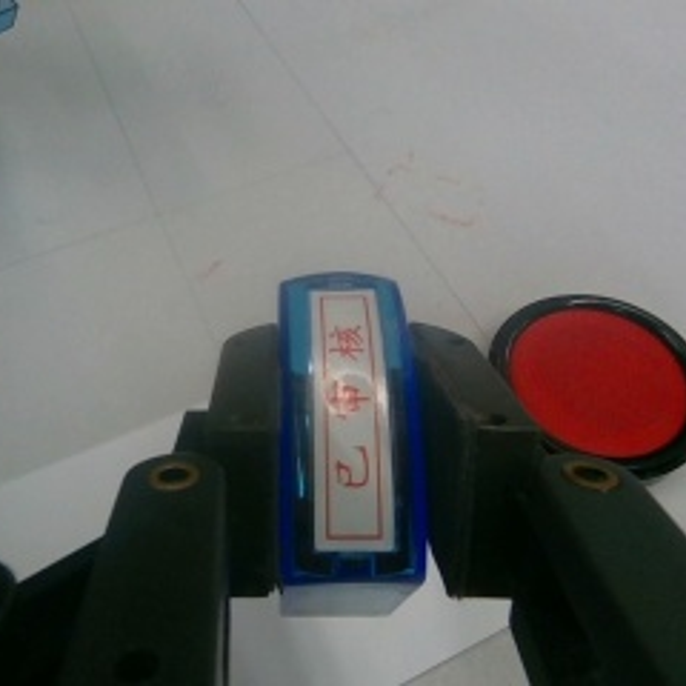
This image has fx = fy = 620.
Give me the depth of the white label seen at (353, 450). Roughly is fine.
0.09 metres
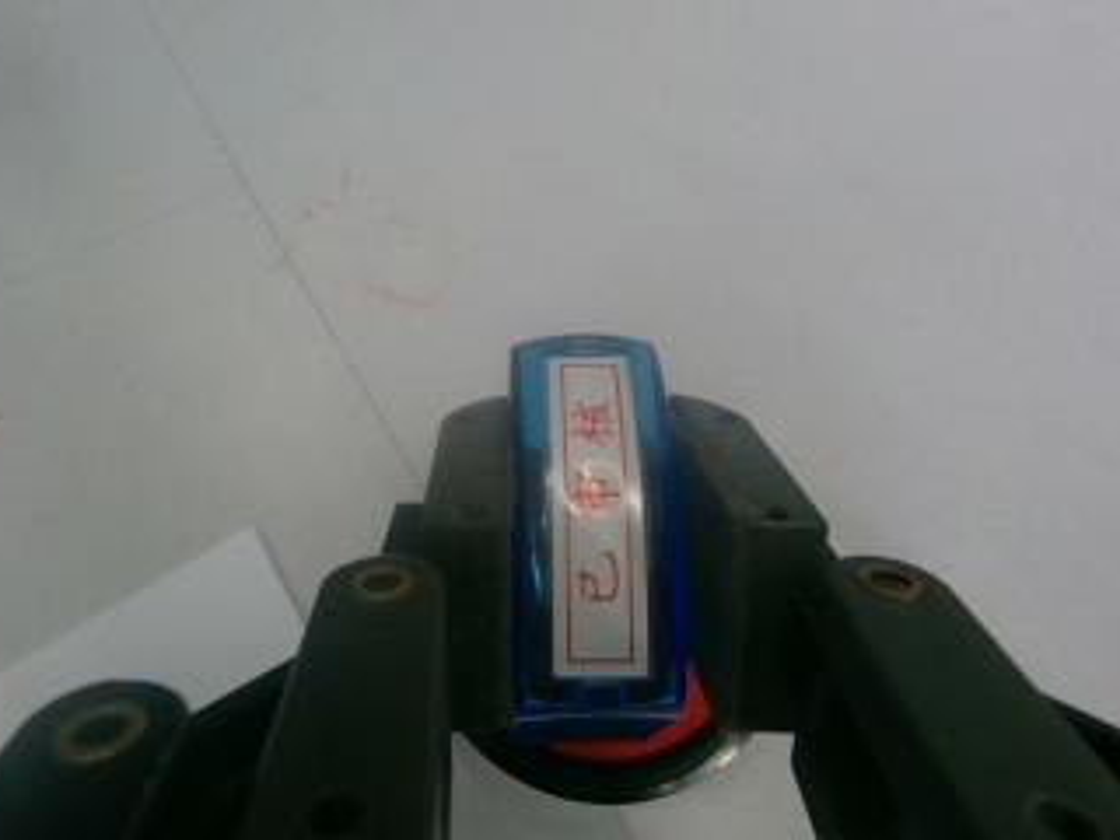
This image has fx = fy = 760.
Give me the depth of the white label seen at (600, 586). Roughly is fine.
0.09 metres
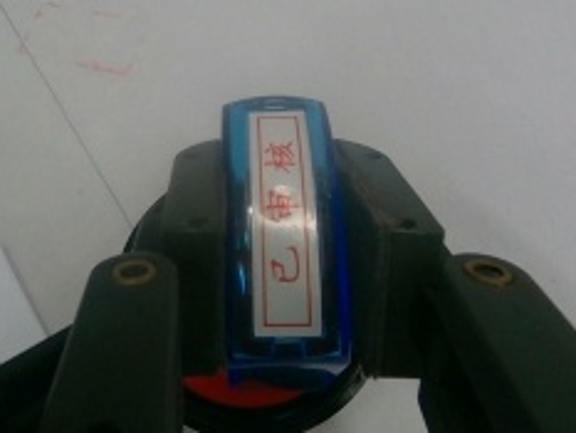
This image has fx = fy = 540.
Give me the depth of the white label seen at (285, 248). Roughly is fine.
0.09 metres
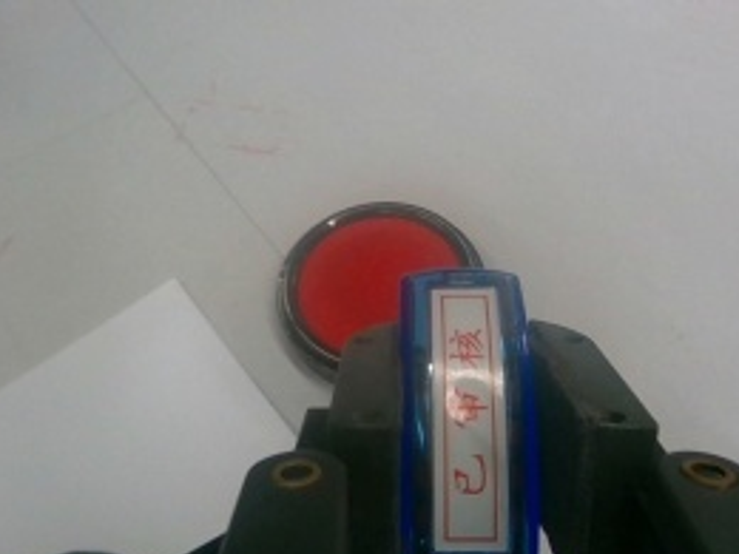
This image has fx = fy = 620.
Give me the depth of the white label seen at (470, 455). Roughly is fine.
0.09 metres
